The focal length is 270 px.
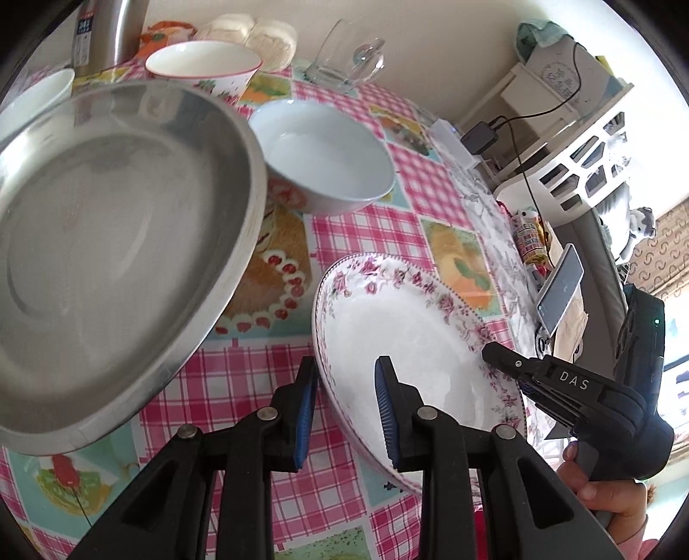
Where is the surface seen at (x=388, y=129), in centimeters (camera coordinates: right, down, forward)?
(6.6, -24.4, 32.7)

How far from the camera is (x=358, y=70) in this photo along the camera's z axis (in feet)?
0.948

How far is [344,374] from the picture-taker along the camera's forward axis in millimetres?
139

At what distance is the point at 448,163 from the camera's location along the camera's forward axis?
15.32 inches

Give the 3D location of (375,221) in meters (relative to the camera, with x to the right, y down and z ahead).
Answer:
(0.029, -0.068, 0.234)

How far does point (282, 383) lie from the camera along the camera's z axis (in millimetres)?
146

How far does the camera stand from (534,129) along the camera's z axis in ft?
1.225

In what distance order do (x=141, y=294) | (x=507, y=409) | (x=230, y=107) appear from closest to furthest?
1. (x=141, y=294)
2. (x=230, y=107)
3. (x=507, y=409)

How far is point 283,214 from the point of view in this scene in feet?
0.625

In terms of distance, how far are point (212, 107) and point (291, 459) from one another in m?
0.189

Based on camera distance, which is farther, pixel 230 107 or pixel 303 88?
pixel 303 88

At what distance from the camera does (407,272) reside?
0.666 feet

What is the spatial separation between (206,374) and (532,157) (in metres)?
0.649

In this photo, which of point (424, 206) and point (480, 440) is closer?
point (480, 440)

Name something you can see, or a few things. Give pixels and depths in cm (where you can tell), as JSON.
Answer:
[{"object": "steel kettle", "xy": [107, 30]}, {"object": "glass mug", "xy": [344, 56]}, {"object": "strawberry-patterned bowl", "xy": [203, 60]}, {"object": "steel plate", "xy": [107, 258]}, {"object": "propped phone", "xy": [560, 288], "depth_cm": 33.1}, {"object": "white bowl", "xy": [327, 159], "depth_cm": 19.7}]

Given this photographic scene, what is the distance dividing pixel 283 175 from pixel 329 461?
0.167 metres

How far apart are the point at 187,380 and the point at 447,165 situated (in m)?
0.455

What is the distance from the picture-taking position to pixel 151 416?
10.2 cm
